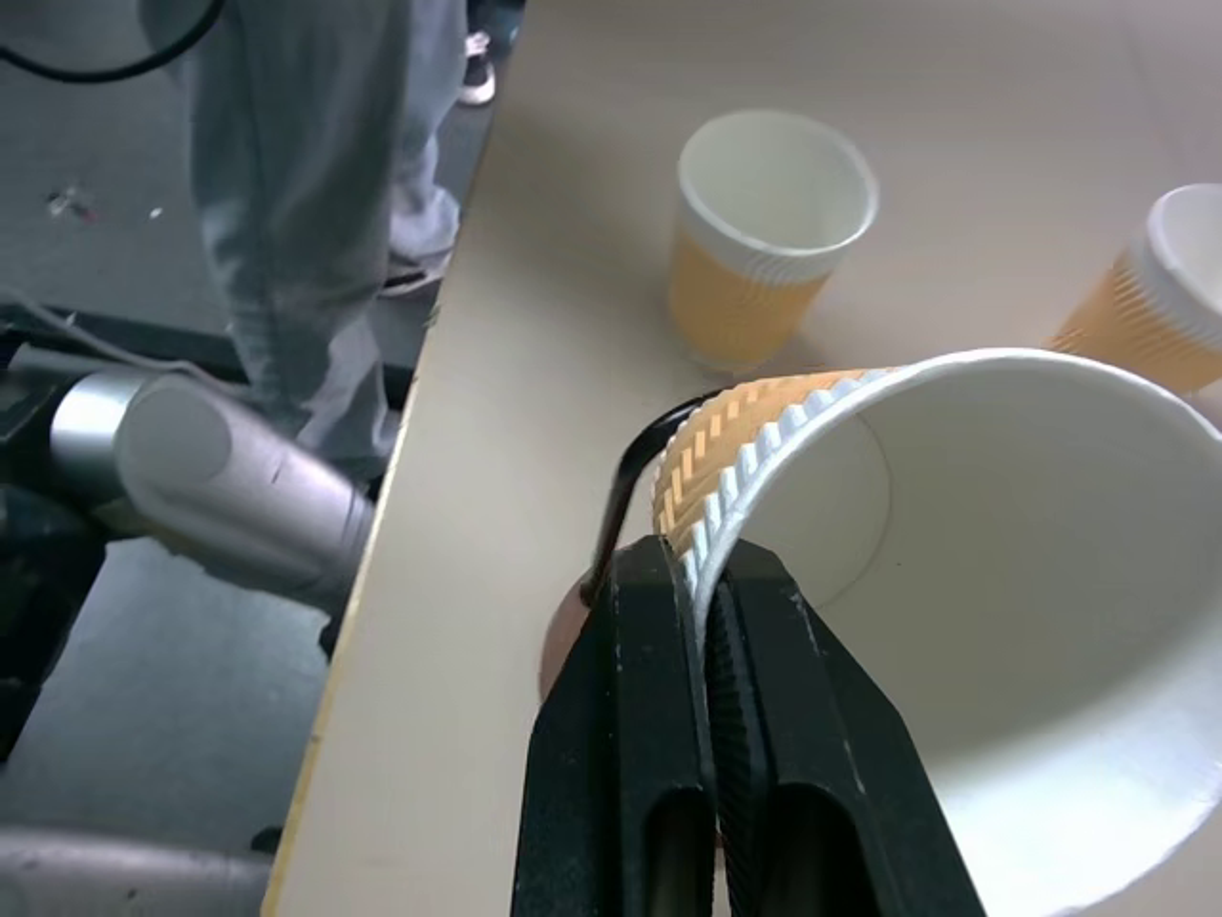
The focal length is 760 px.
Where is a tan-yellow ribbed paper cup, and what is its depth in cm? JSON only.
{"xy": [778, 191], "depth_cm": 29.6}
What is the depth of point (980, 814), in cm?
10.8
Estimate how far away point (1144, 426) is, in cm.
8.3
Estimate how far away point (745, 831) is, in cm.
6.2
